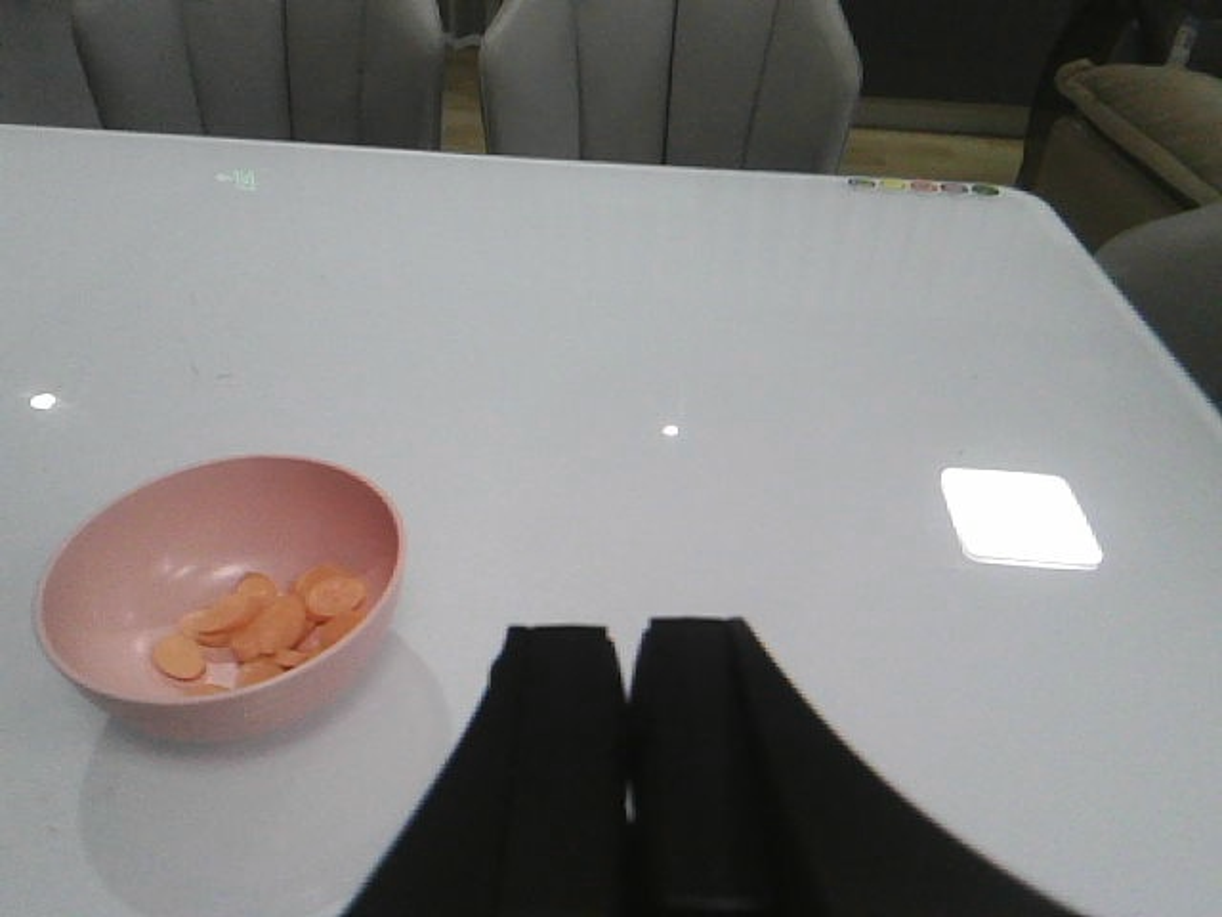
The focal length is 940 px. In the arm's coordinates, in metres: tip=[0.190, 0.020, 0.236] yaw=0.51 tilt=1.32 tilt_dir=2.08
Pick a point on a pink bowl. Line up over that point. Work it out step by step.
Pink bowl: at (172, 545)
Where the gripper would land: (629, 695)
Error right in the image ≈ -0.190 m
Error up in the image ≈ 0.228 m
Image right, in the arm's axes = (cos(yaw), sin(yaw)) = (cos(0.51), sin(0.51)) = (0.873, 0.488)
Image up, in the arm's axes = (-sin(yaw), cos(yaw)) = (-0.488, 0.873)
Move = error right * image right + error up * image up = -0.190 * (0.873, 0.488) + 0.228 * (-0.488, 0.873) = (-0.277, 0.106) m
New position = tip + move = (0.190, 0.020) + (-0.277, 0.106) = (-0.087, 0.126) m
Distance to move = sqrt((-0.277)^2 + 0.106^2) = 0.297 m
Lined up already (within 0.02 m)? 0.297 >= 0.02, so no
